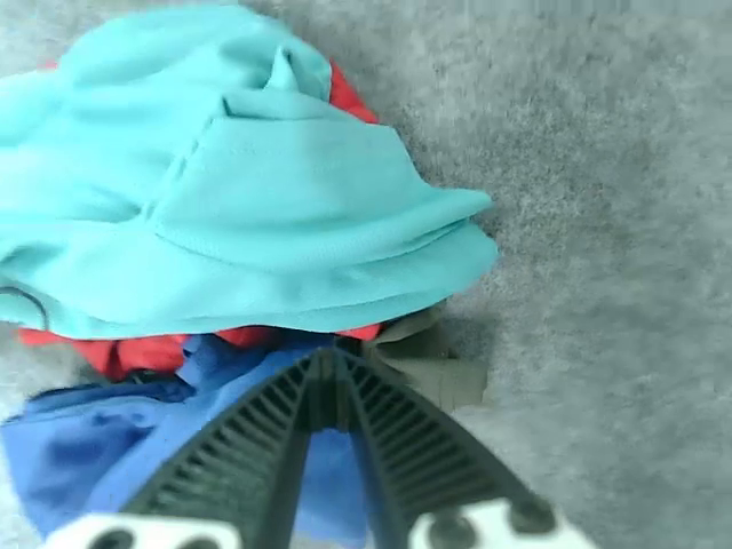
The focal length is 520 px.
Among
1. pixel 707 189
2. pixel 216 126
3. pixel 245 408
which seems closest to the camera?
pixel 245 408

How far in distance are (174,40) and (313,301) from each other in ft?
0.383

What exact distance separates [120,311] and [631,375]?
234 mm

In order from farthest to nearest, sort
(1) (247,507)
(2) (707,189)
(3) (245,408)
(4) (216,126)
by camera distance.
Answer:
(2) (707,189)
(4) (216,126)
(3) (245,408)
(1) (247,507)

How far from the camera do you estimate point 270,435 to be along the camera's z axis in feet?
0.325

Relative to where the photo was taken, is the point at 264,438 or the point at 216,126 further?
the point at 216,126

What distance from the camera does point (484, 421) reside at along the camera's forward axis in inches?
10.45

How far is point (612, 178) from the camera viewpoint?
252mm

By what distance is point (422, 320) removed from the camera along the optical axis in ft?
0.778

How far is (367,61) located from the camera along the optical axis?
257 millimetres

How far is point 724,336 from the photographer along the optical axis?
0.253 metres

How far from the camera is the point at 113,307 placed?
178 millimetres

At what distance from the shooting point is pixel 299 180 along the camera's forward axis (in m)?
0.179

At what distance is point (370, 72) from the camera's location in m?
0.257

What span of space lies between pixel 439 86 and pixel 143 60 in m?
0.135

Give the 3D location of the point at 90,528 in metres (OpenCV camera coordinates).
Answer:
(-0.038, 0.036, 0.072)

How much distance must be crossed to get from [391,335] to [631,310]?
0.122m

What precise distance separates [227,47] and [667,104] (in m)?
0.204

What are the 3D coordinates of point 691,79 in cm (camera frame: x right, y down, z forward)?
(15.6, -9.3, 24.6)

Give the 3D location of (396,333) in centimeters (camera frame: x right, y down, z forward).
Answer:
(1.5, 2.6, 23.4)

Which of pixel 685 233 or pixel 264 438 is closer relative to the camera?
pixel 264 438

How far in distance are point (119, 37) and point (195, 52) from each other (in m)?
0.035

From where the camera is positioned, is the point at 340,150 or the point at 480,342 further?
the point at 480,342
